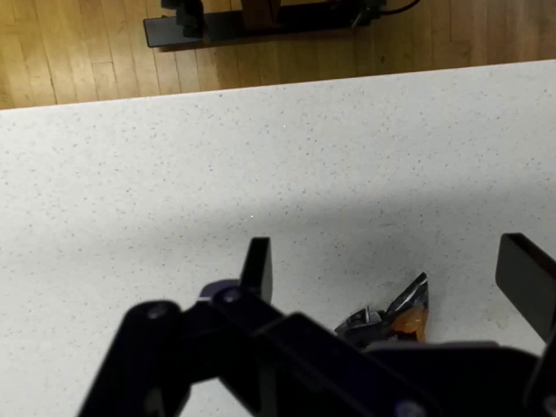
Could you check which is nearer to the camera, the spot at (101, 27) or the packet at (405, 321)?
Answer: The packet at (405, 321) is closer.
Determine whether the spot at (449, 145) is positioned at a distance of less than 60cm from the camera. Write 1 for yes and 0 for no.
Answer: 1
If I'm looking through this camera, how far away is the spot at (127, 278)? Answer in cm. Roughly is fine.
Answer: Close to 46cm.
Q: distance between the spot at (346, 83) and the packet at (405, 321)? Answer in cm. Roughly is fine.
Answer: My estimate is 26cm.
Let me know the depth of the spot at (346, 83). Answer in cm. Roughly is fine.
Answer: Somewhere near 43cm.
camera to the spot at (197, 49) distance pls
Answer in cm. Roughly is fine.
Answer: Somewhere near 122cm.
